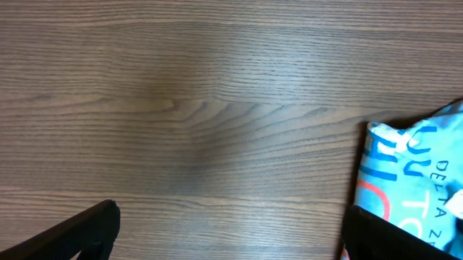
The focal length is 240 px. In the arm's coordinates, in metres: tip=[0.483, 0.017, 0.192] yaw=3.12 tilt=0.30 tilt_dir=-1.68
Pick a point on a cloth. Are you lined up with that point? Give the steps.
Cloth: pixel (410, 170)
Spot straight below the gripper: (227, 132)
Offset right in the picture: about 0.208 m
Offset up in the picture: about -0.036 m
Picture right, in the arm's axes = (cos(yaw), sin(yaw)) = (cos(3.12), sin(3.12)) = (-1.000, 0.022)
Picture up, in the arm's axes = (-sin(yaw), cos(yaw)) = (-0.022, -1.000)
Move = offset right * picture right + offset up * picture up = 0.208 * (-1.000, 0.022) + (-0.036) * (-0.022, -1.000) = (-0.207, 0.041) m
Target = tip + move = (0.483, 0.017) + (-0.207, 0.041) = (0.276, 0.058) m
Distance to move = sqrt((-0.207)^2 + 0.041^2) = 0.211 m
Lined up (within 0.02 m)? 0.211 >= 0.02, so no
